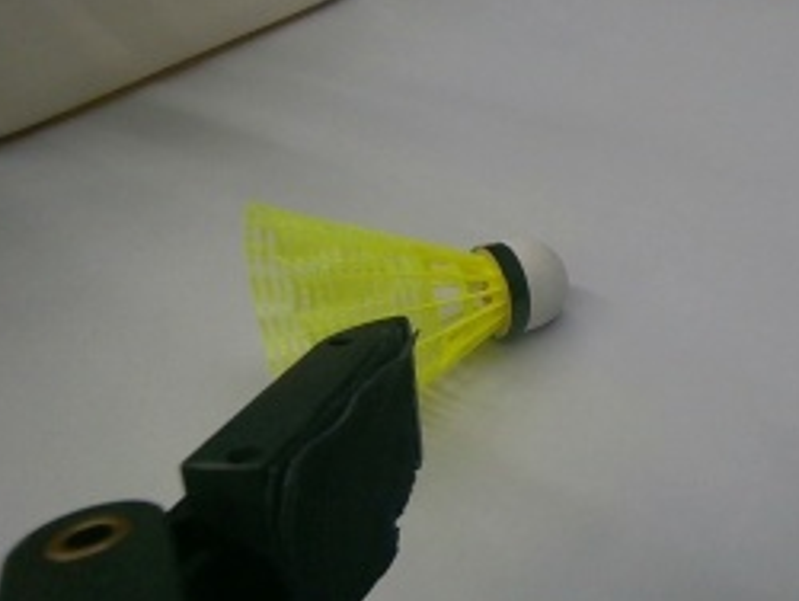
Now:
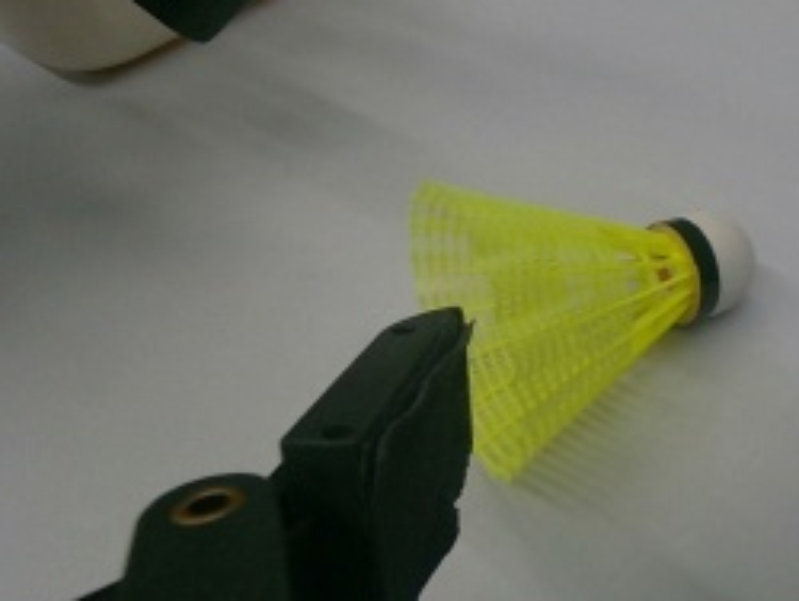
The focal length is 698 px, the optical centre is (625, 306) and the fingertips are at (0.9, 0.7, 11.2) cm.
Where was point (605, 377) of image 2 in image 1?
[429, 385]
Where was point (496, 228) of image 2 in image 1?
[328, 252]
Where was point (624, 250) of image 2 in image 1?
[448, 272]
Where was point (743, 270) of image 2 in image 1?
[554, 288]
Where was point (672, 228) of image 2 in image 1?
[489, 251]
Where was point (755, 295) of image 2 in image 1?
[570, 312]
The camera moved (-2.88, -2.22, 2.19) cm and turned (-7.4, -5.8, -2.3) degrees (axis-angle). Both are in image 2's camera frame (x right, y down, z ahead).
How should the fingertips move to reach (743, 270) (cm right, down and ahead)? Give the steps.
In image 1: (554, 288)
Lens distortion: small
Corrected for the turn = (554, 288) rotated by (7.4, 5.8, 2.3) degrees = (627, 196)
Shift in x = 627 - 743 = -116 px
Pixels from centre = 627 - 625 = 2 px
Depth = (focal length * move right - pixels from centre * move ahead) / shift = (698 * (-2.88) - 2 * 2.19) / (-116) = (-2010.24 - 4.38) / (-116) = -2014.62 / (-116) = 17.4 cm
Right of the camera = (x - centre x) * depth / focal length = (743 - 625) * 17.4 / 698 = 2.9 cm
Down from the camera = (y - centre y) * depth / focal length = (270 - 306) * 17.4 / 698 = -0.9 cm
Offset = (right, down, depth) - fingertips = (2.9, -0.9, 17.4) - (0.9, 0.7, 11.2) = (2.0, -1.6, 6.2) cm
If I closed now, would that point be between the fingertips? no
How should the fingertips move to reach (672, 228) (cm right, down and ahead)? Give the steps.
In image 1: (489, 251)
Lens distortion: small
Corrected for the turn = (489, 251) rotated by (7.4, 5.8, 2.3) degrees = (563, 156)
Shift in x = 563 - 672 = -109 px
Pixels from centre = 563 - 625 = -62 px
Depth = (focal length * move right - pixels from centre * move ahead) / shift = (698 * (-2.88) - (-62) * 2.19) / (-109) = (-2010.24 - (-135.78)) / (-109) = -1874.46 / (-109) = 17.2 cm
Right of the camera = (x - centre x) * depth / focal length = (672 - 625) * 17.2 / 698 = 1.2 cm
Down from the camera = (y - centre y) * depth / focal length = (228 - 306) * 17.2 / 698 = -1.9 cm
Offset = (right, down, depth) - fingertips = (1.2, -1.9, 17.2) - (0.9, 0.7, 11.2) = (0.3, -2.6, 6.0) cm
If I closed now, would that point be between the fingertips? no
